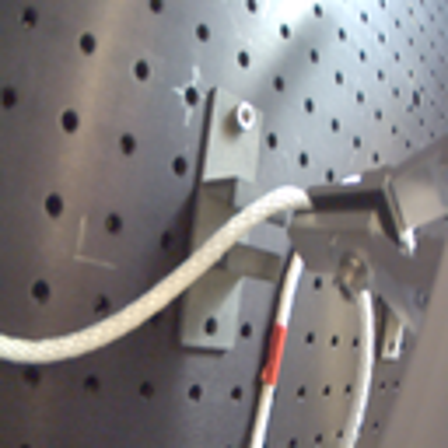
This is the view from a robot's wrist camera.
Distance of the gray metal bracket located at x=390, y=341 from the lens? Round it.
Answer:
0.26 m
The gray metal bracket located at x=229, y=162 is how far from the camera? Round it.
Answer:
0.17 m
